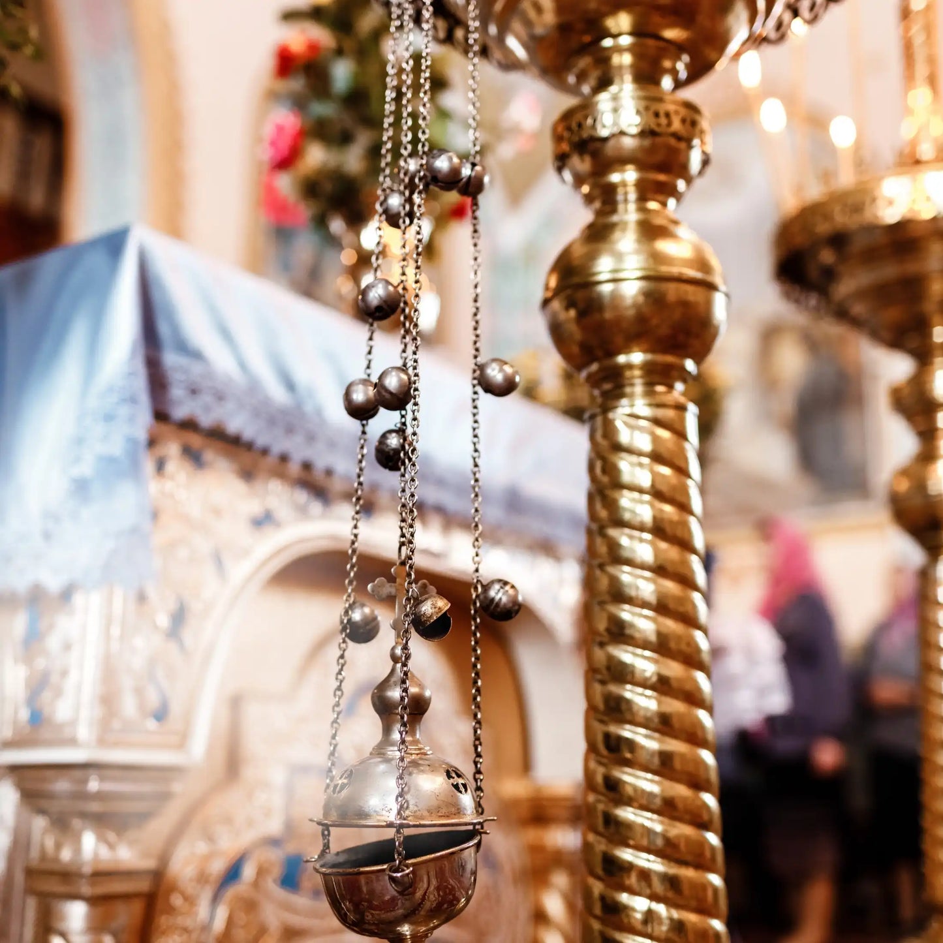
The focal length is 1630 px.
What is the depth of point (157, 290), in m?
1.87
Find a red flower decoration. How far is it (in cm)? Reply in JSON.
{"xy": [283, 139], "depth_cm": 269.1}
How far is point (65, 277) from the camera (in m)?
1.89
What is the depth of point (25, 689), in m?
1.85
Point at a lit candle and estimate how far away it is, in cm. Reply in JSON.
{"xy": [844, 147], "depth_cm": 275.6}
